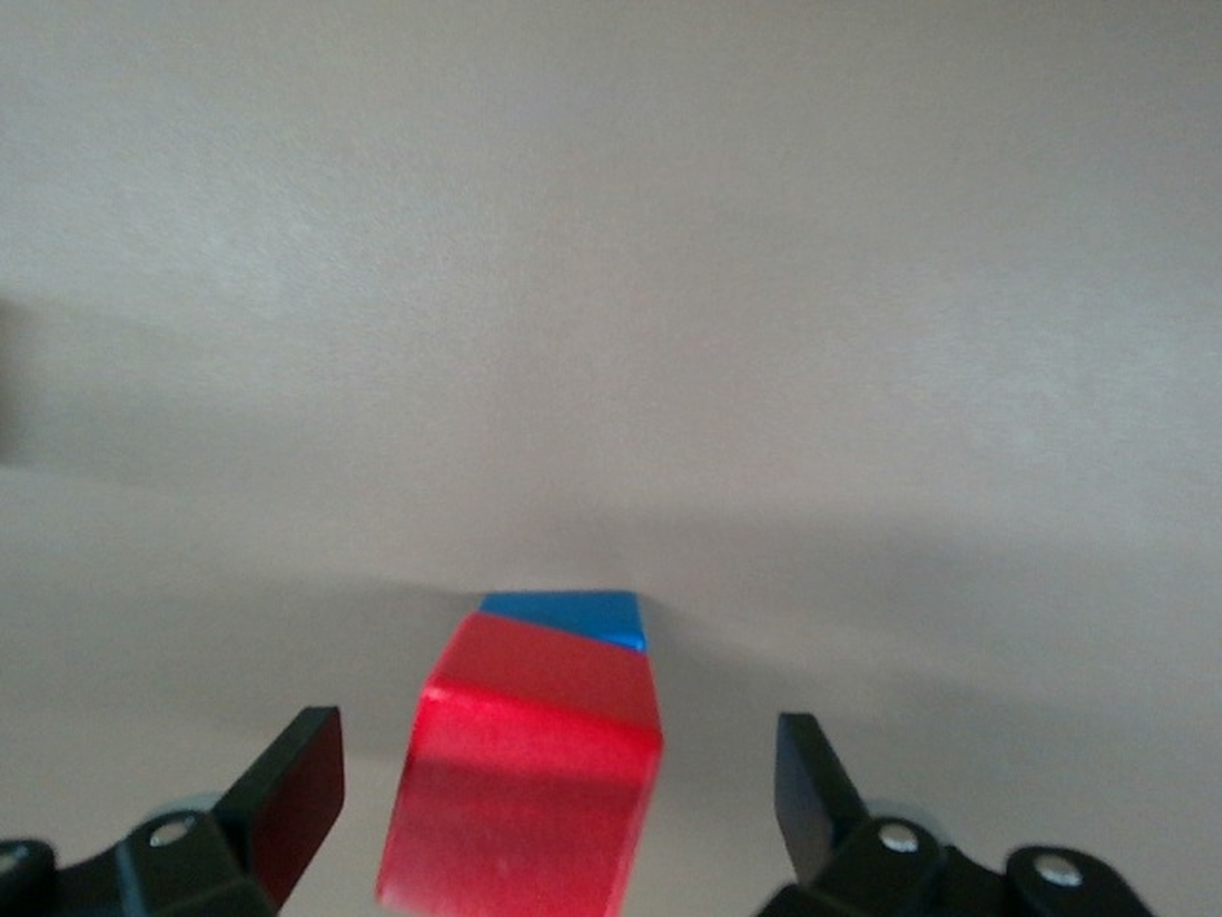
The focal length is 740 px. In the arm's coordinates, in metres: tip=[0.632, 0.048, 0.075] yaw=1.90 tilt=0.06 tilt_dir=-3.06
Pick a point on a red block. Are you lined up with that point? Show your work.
Red block: at (537, 736)
Going straight down, the gripper lands at: (567, 730)
Error right in the image ≈ -0.005 m
Error up in the image ≈ 0.007 m
Image right, in the arm's axes = (cos(yaw), sin(yaw)) = (cos(1.90), sin(1.90)) = (-0.323, 0.946)
Image up, in the arm's axes = (-sin(yaw), cos(yaw)) = (-0.946, -0.323)
Move = error right × image right + error up × image up = -0.005 × (-0.323, 0.946) + 0.007 × (-0.946, -0.323) = (-0.005, -0.007) m
Target = tip + move = (0.632, 0.048) + (-0.005, -0.007) = (0.627, 0.041) m
Length of the move = √((-0.005)² + (-0.007)²) = 0.009 m
Lined up (within 0.02 m)? 0.009 < 0.02, so yes
